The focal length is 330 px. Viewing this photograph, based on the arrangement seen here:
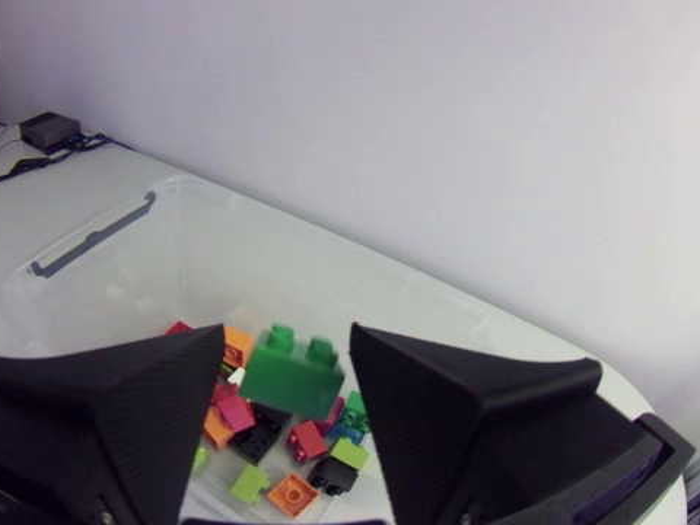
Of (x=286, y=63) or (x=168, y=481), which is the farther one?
(x=286, y=63)

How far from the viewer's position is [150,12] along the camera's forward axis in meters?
0.40

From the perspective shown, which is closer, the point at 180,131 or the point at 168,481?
the point at 168,481

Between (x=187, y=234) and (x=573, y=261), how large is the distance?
508mm

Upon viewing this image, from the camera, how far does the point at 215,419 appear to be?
0.24 metres

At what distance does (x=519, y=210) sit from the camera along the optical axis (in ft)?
1.37

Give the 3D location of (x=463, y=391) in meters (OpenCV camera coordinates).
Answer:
(0.023, 0.025, 0.058)

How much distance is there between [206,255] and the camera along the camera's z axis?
0.891ft

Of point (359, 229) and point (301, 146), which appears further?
point (359, 229)

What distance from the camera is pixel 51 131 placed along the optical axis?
1.686 ft

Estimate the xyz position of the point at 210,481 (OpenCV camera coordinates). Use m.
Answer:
(-0.111, 0.196, 0.226)

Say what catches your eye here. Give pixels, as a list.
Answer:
- clear container (88, 239)
- green brick (293, 375)

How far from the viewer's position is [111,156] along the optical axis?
57.5 cm

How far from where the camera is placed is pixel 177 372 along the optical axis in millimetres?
72

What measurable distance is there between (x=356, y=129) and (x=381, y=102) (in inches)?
2.14

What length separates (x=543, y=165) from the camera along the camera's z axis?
0.37 meters

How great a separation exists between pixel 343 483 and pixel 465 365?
0.741 feet

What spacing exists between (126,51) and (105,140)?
242mm
